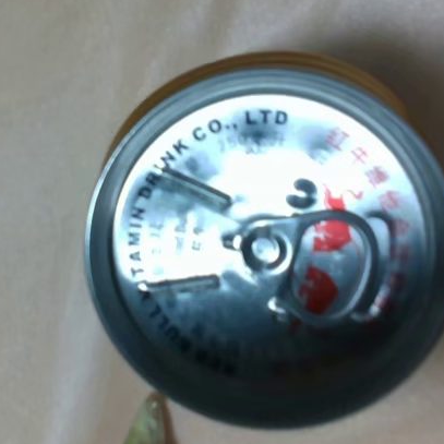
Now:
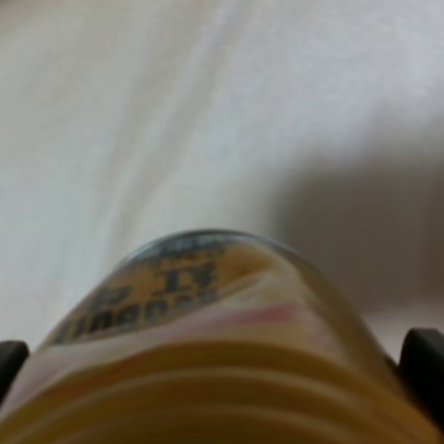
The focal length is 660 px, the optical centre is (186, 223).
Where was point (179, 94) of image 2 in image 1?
out of view
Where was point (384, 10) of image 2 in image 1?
out of view
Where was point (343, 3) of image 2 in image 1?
out of view
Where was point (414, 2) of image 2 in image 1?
out of view
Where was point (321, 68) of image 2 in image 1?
out of view
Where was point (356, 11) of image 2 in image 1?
out of view
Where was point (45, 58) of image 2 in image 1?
out of view
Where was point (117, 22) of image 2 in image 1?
out of view
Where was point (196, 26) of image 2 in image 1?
out of view
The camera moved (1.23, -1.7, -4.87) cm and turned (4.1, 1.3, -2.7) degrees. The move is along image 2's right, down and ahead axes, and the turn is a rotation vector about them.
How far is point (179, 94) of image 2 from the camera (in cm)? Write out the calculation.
Same point in image 1: out of view, so can't triangulate
Depth ≈ 21.7 cm
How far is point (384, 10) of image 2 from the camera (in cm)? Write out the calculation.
Same point in image 1: out of view, so can't triangulate
Depth ≈ 20.2 cm
